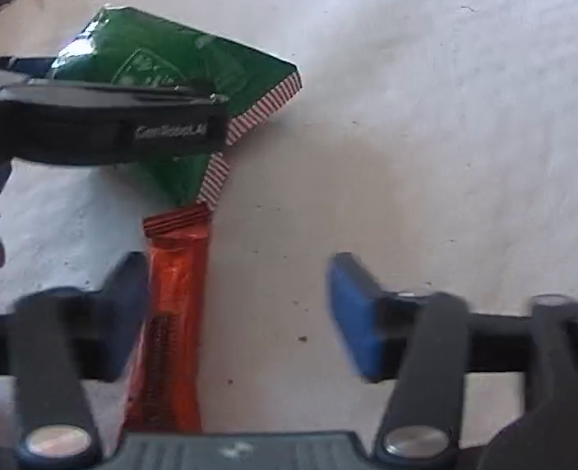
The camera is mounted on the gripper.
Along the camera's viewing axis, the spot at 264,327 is 24.5 cm out.
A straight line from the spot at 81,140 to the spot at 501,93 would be 24.1 cm long.
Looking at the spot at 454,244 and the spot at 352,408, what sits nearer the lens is the spot at 352,408.
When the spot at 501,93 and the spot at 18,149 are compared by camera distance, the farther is the spot at 501,93.
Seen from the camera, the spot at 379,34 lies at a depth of 39.1 cm.
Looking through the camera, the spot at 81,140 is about 18.5 cm away.
